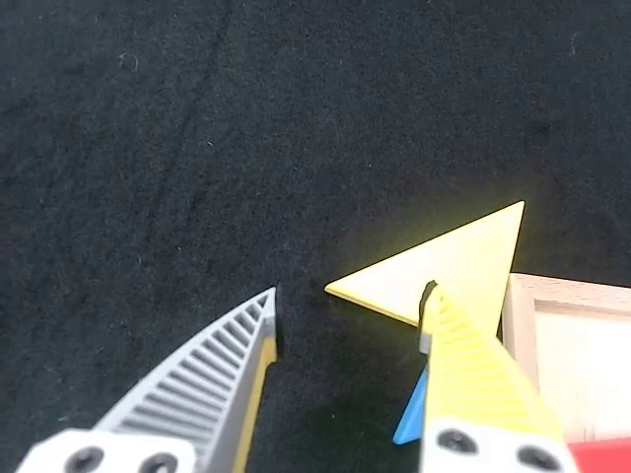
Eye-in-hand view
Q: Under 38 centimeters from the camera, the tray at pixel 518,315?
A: Yes.
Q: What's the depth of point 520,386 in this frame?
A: 9.2 centimeters.
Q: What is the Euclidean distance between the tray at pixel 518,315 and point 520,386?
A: 8.9 centimeters.
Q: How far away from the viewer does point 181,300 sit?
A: 16.5 centimeters.
